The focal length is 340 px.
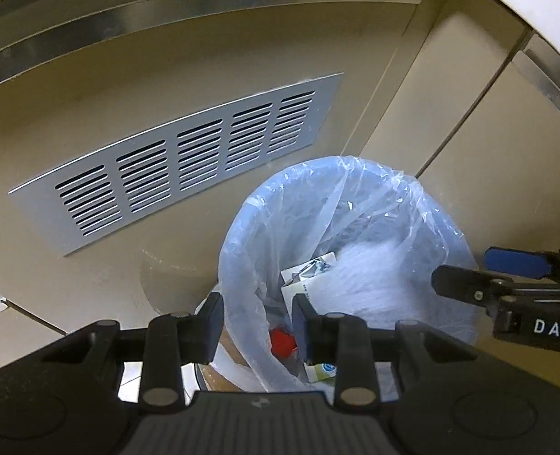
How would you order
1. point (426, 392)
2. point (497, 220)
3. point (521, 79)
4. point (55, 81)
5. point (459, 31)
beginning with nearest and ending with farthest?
point (426, 392) < point (55, 81) < point (521, 79) < point (459, 31) < point (497, 220)

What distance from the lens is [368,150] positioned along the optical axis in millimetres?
370

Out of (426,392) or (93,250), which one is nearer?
(426,392)

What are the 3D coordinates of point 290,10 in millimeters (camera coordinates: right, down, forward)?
(7, -109, 145)

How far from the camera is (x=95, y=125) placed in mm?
135

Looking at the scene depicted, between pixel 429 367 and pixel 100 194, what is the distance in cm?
18.2

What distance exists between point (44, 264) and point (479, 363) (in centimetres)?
23.9

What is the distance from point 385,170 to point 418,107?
0.234 feet

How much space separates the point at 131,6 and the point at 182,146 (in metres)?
0.100

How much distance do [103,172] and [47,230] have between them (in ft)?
0.172

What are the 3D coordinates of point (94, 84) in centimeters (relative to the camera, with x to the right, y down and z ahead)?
(-7.7, -6.0, 11.6)

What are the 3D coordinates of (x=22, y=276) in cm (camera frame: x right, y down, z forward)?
(-17.3, 3.5, 17.8)

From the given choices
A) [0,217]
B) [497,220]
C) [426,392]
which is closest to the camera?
[426,392]

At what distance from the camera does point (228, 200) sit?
0.918 feet

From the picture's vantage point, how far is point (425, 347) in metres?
0.086

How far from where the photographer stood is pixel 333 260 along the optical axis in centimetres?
37.8

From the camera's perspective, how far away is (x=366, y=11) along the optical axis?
6.84 inches

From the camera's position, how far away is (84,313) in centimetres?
27.5

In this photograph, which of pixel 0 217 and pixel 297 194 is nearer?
pixel 0 217

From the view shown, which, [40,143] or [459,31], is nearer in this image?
[40,143]

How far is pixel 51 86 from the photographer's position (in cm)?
10.2

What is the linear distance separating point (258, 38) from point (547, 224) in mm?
264

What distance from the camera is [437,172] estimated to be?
30.7 centimetres
